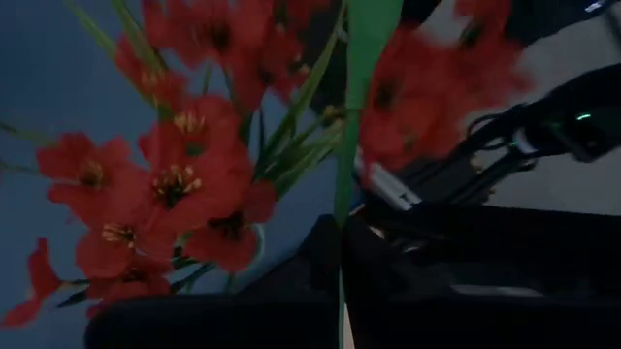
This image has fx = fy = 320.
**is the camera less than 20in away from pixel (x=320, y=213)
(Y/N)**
Y.

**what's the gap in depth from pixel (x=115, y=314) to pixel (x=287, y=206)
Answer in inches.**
14.3

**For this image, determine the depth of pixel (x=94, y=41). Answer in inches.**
14.3

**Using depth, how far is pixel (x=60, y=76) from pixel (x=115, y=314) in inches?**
17.2

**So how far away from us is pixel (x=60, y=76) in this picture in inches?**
14.0

